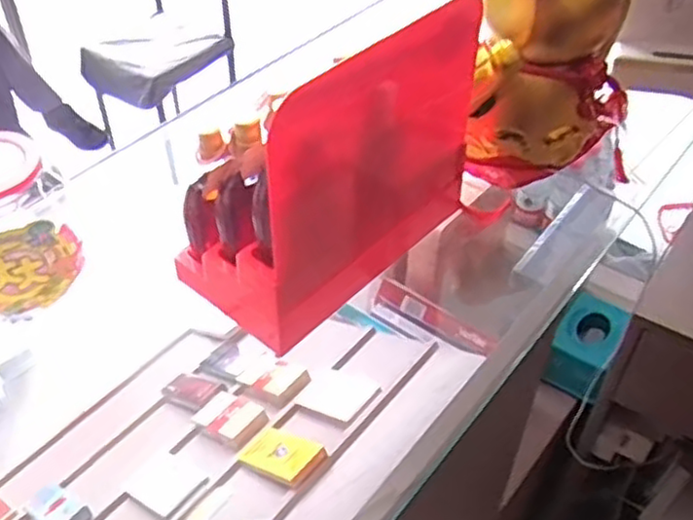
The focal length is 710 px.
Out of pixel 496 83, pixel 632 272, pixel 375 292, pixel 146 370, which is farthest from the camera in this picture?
pixel 632 272

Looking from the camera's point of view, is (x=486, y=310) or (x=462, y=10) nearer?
(x=462, y=10)

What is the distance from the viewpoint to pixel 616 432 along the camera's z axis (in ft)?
3.732

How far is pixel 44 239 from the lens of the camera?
1.945 ft

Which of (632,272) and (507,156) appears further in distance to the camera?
(632,272)

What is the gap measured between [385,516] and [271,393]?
0.395 m

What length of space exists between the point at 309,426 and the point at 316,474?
0.078m

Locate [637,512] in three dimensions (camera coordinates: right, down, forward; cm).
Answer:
(52.0, 45.4, 131.8)

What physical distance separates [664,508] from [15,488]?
3.343ft

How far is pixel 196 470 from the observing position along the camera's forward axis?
0.833 m

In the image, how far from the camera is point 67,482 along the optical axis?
0.877 m

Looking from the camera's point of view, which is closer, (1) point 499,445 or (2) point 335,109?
(2) point 335,109

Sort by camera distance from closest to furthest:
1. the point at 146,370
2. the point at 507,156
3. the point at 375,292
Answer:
the point at 507,156 → the point at 146,370 → the point at 375,292

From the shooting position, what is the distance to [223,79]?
257.3cm

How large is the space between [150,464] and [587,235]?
0.746 m

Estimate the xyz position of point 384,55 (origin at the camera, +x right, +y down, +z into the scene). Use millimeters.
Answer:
(30, -164, 572)

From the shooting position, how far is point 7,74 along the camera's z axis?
88.33 inches

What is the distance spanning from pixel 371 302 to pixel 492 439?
296 mm

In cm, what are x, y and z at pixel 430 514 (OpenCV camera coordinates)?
(12.0, 36.8, 103.8)

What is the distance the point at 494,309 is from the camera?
3.639 ft

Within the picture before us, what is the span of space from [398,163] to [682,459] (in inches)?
29.88

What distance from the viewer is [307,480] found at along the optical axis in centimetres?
77.2

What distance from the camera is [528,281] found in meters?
1.082
